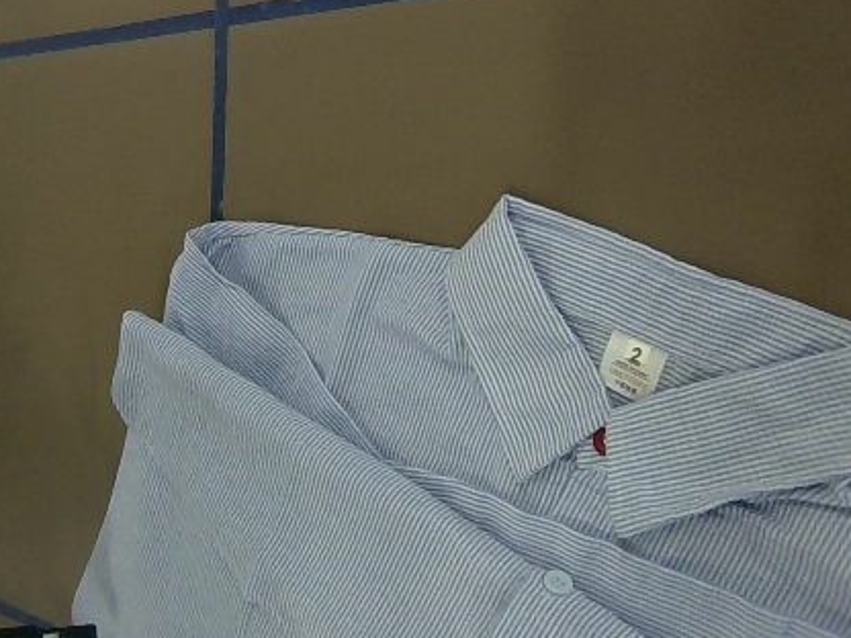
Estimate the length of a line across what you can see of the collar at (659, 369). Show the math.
Actual span ≈ 10.4 cm
Opposite edges: (609, 504), (698, 268)
Apparent span = √((698 − 609)² + (504 − 268)²) = 252 px
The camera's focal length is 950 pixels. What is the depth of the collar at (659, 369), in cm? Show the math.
Depth = focal length × actual span / apparent span = 950 × 10.4 / 252 = 39.2 cm
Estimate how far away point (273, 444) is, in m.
0.491
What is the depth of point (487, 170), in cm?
42.6
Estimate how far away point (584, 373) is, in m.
0.398
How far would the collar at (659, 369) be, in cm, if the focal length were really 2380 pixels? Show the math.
Depth = focal length × actual span / apparent span = 2380 × 10.4 / 252 = 98.2 cm
